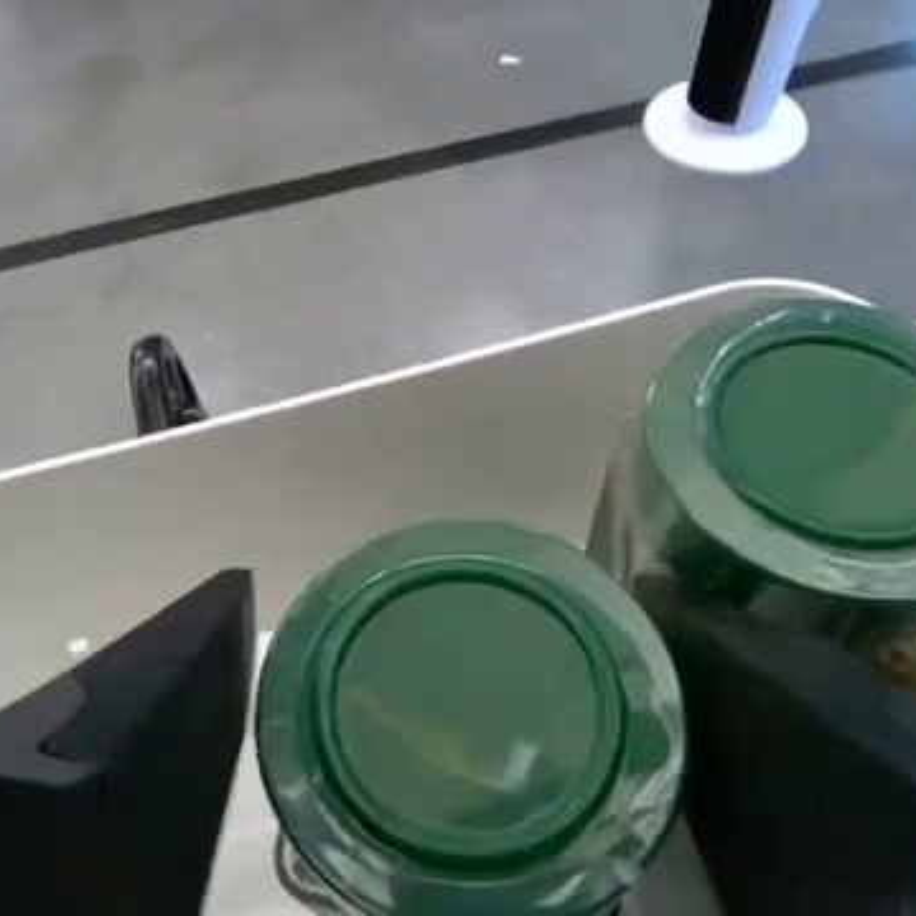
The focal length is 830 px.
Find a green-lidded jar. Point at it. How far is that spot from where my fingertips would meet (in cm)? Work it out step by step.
Where the fingertips would meet: pixel (424, 610), depth: about 11.0 cm
Green-lidded jar: pixel (469, 693), depth: about 7.8 cm
Forward = object depth - fingertip depth = 7.8 - 11.0 = -3.2 cm
Right of the fingertips: about 0.1 cm
Down from the fingertips: about 0.3 cm
Distance = sqrt(forward^2 + right^2 + down^2) = sqrt((-3.2)^2 + 0.1^2 + 0.3^2) = 3.2 cm
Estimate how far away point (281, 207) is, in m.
1.591
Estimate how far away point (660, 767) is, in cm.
7.6
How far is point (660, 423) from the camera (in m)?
0.102
